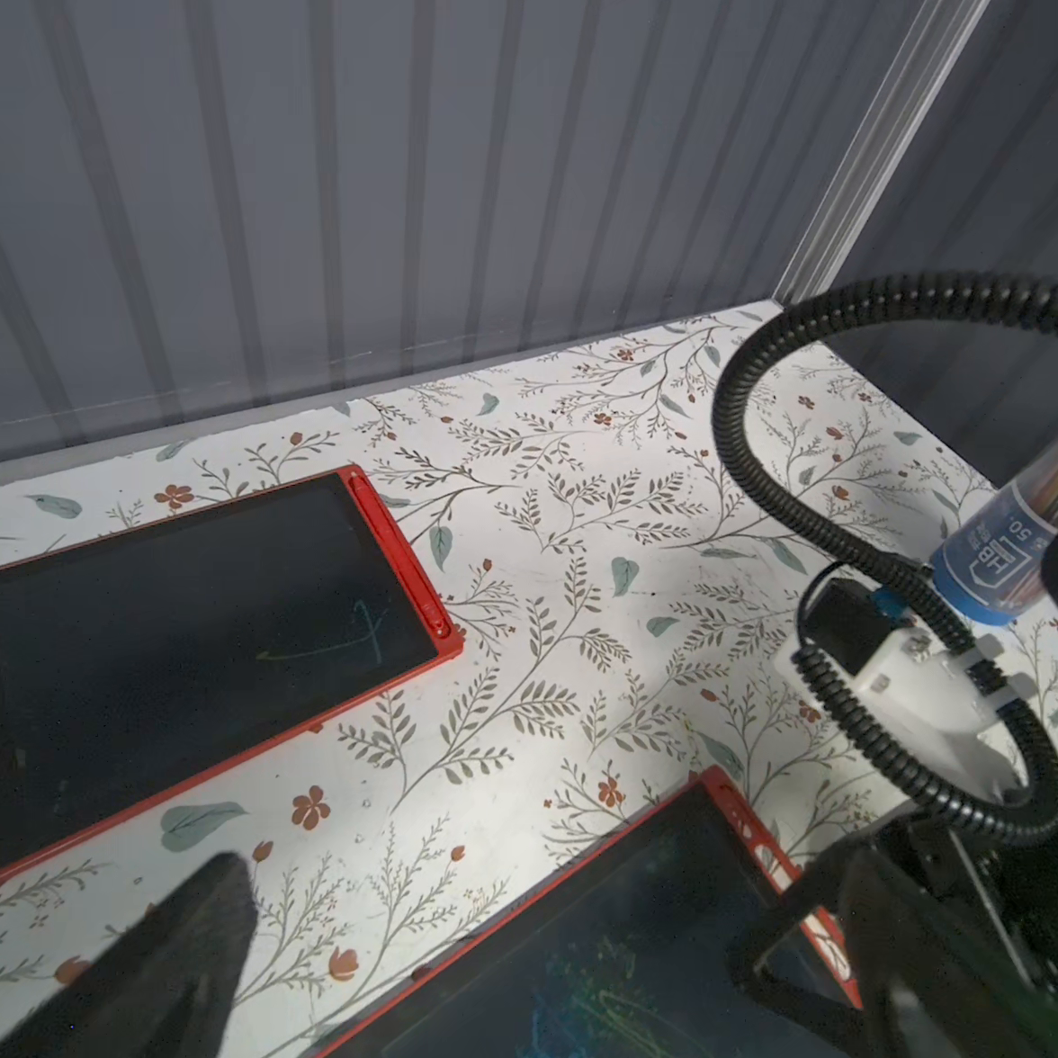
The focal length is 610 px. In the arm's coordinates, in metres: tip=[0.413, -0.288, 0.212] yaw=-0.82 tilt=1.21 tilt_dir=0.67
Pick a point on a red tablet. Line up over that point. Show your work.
Red tablet: at (114, 665)
Going straight down, the gripper lands at: (448, 1025)
Gap right in the image ≈ -0.171 m
Gap up in the image ≈ 0.126 m
Image right, in the arm's axes = (cos(yaw), sin(yaw)) = (cos(-0.82), sin(-0.82)) = (0.682, -0.731)
Image up, in the arm's axes = (-sin(yaw), cos(yaw)) = (0.731, 0.682)
Move = gap right × image right + gap up × image up = -0.171 × (0.682, -0.731) + 0.126 × (0.731, 0.682) = (-0.025, 0.211) m
Goal = tip + move = (0.413, -0.288) + (-0.025, 0.211) = (0.388, -0.077) m
Distance to move = √((-0.025)² + 0.211²) = 0.212 m
Lined up to begin with (within 0.02 m)? 0.212 ≥ 0.02, so no
